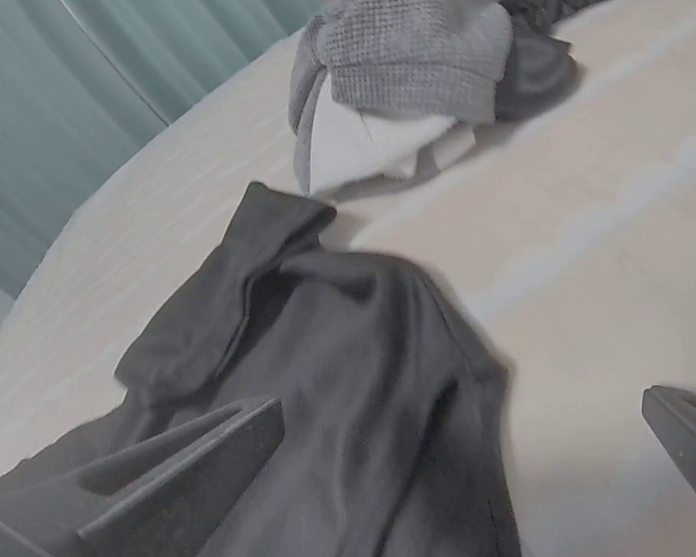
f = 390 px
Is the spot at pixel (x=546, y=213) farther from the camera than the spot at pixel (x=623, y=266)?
yes
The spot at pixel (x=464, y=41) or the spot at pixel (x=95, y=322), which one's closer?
the spot at pixel (x=464, y=41)
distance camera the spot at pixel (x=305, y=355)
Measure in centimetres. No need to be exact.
about 17 cm
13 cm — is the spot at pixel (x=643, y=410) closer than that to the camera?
yes
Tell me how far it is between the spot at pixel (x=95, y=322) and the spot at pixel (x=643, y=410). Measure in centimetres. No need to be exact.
about 45 cm
